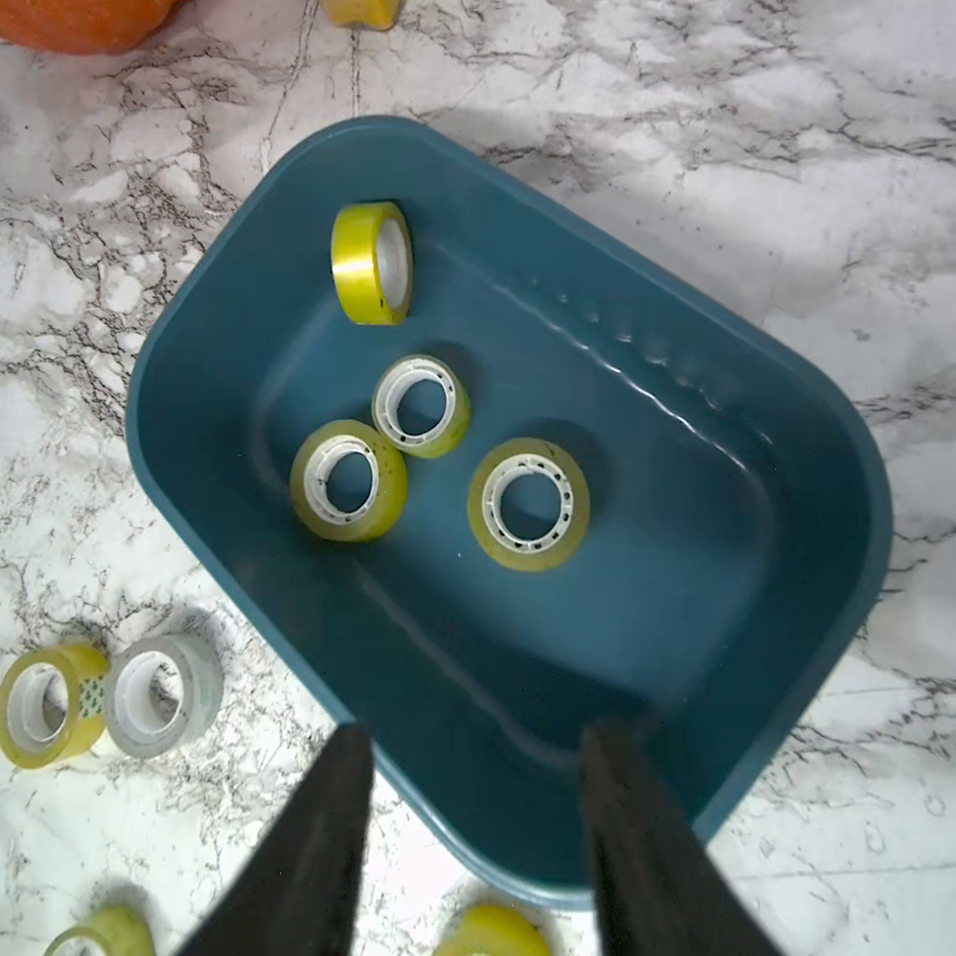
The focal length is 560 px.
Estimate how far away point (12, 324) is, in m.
0.337
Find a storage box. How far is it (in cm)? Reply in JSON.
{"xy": [650, 579], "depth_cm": 22.0}
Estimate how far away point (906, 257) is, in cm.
22.7
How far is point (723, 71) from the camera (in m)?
0.264
